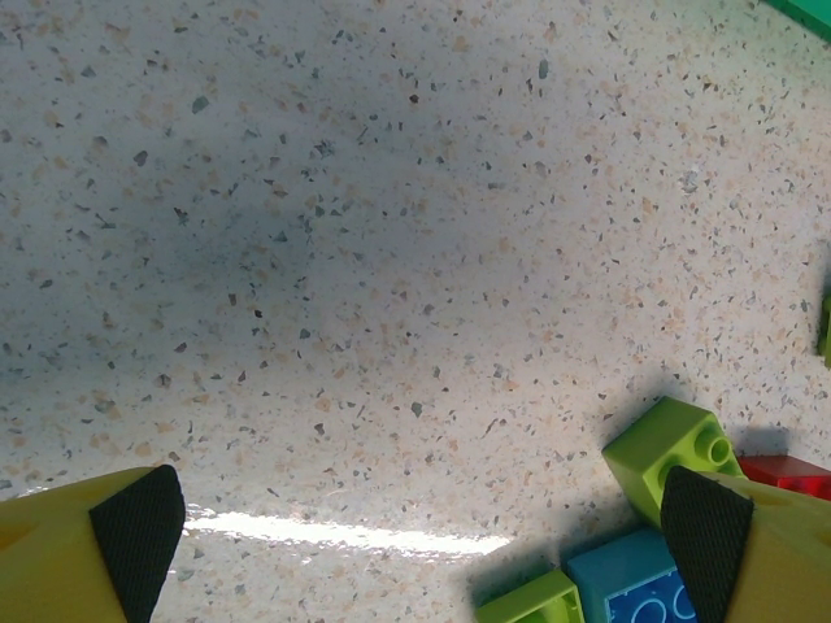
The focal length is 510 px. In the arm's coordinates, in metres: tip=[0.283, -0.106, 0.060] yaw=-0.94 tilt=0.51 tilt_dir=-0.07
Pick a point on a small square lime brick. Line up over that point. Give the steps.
Small square lime brick: pixel (677, 434)
Spot straight below the gripper: (361, 418)
Gap right in the picture ~ 0.097 m
Gap up in the picture ~ -0.009 m
Picture right, in the arm's axes = (cos(yaw), sin(yaw)) = (cos(-0.94), sin(-0.94)) = (0.590, -0.808)
Picture up, in the arm's axes = (-sin(yaw), cos(yaw)) = (0.808, 0.590)
Move = gap right * picture right + gap up * picture up = 0.097 * (0.590, -0.808) + (-0.009) * (0.808, 0.590) = (0.050, -0.084) m
New position = tip + move = (0.283, -0.106) + (0.050, -0.084) = (0.333, -0.190) m
Length of the move = sqrt(0.050**2 + (-0.084)**2) = 0.098 m
Lined up already (within 0.02 m)? 0.098 >= 0.02, so no
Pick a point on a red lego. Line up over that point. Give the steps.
Red lego: pixel (786, 473)
Spot straight below the gripper: (361, 418)
Gap right in the picture ~ 0.148 m
Gap up in the picture ~ -0.029 m
Picture right, in the arm's axes = (cos(yaw), sin(yaw)) = (cos(-0.94), sin(-0.94)) = (0.590, -0.808)
Picture up, in the arm's axes = (-sin(yaw), cos(yaw)) = (0.808, 0.590)
Move = gap right * picture right + gap up * picture up = 0.148 * (0.590, -0.808) + (-0.029) * (0.808, 0.590) = (0.064, -0.137) m
New position = tip + move = (0.283, -0.106) + (0.064, -0.137) = (0.347, -0.243) m
Length of the move = sqrt(0.064**2 + (-0.137)**2) = 0.151 m
Lined up already (within 0.02 m)? 0.151 >= 0.02, so no
